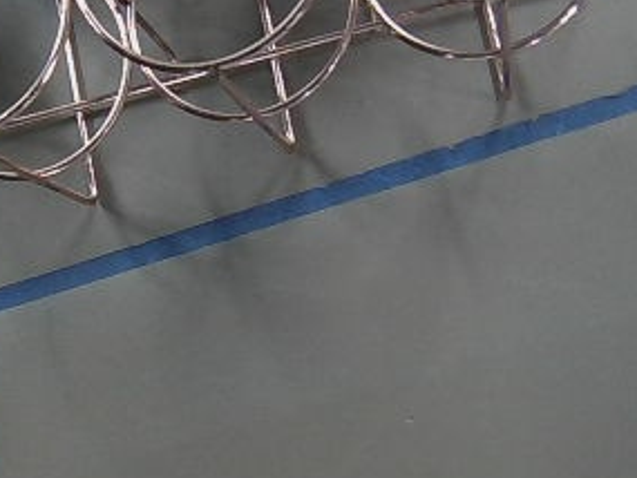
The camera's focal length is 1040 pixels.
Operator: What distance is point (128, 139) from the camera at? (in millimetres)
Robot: 445mm, roughly.
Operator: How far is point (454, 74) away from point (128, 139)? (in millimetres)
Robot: Close to 139mm.
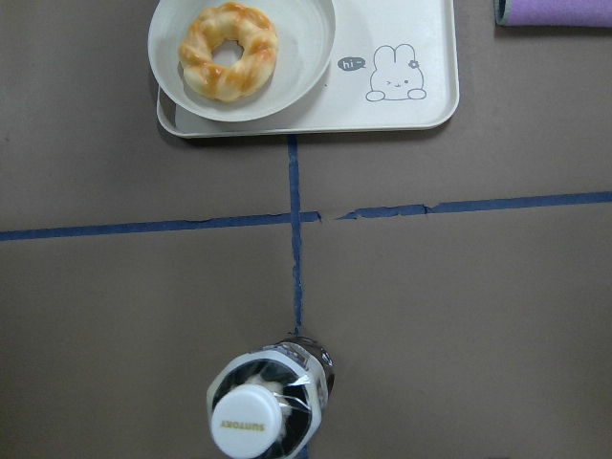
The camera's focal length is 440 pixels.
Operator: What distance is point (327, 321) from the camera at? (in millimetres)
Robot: 411mm, roughly.
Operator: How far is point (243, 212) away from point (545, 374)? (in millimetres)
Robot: Close to 311mm.
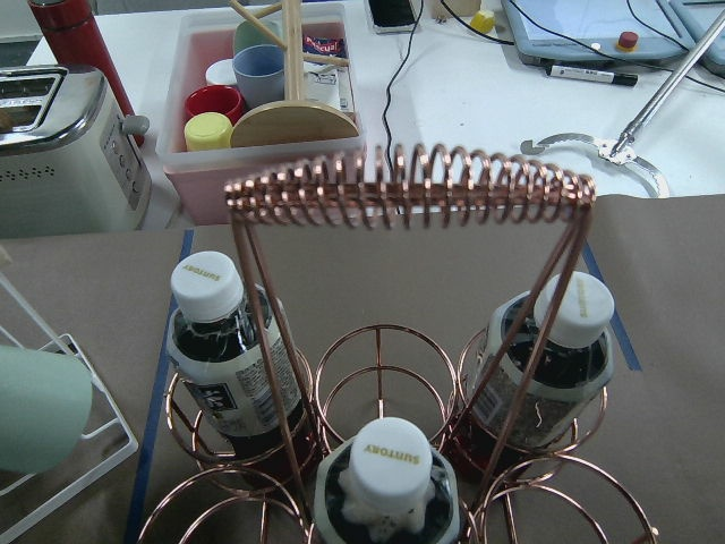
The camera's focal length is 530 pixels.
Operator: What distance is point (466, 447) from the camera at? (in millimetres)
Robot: 345mm, roughly.
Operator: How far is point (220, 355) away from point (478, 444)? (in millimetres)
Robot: Close to 172mm.
